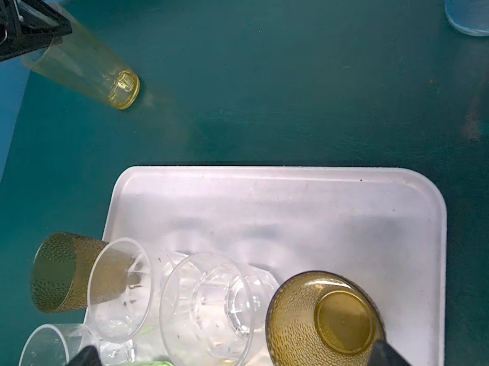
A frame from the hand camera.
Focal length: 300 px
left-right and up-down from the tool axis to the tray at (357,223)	right: 12 cm and down: 6 cm
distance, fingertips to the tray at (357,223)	21 cm
